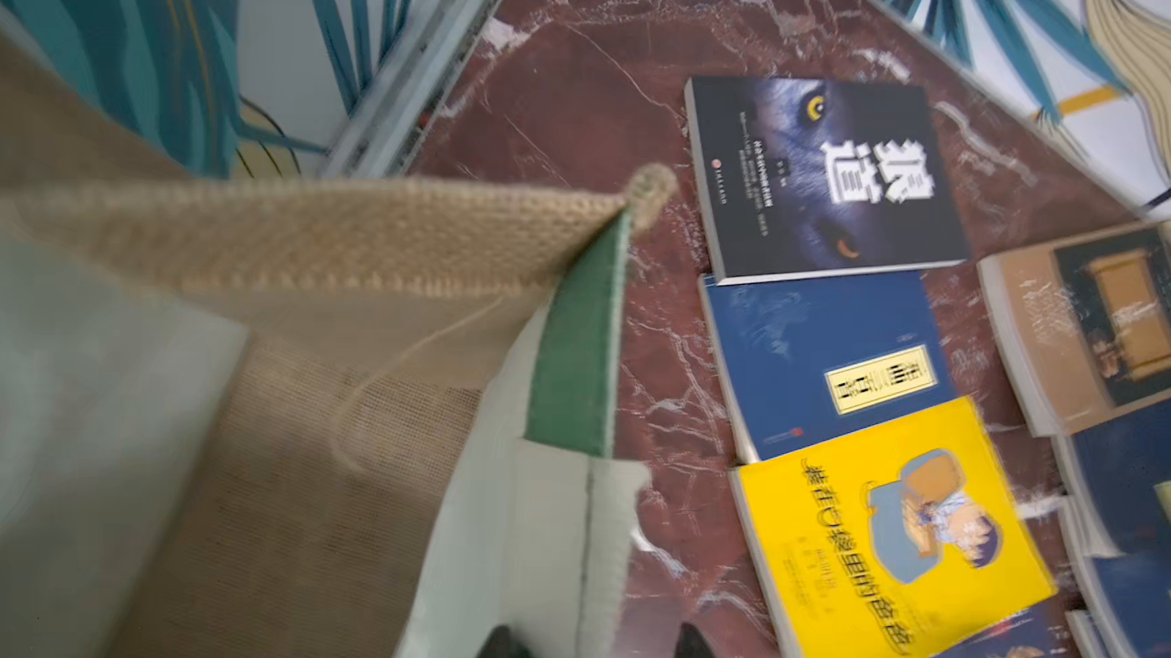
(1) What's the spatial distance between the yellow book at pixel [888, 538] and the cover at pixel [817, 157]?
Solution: 26.7 centimetres.
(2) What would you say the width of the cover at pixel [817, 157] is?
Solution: 14.6 centimetres.
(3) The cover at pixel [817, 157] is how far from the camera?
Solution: 34.0 centimetres.
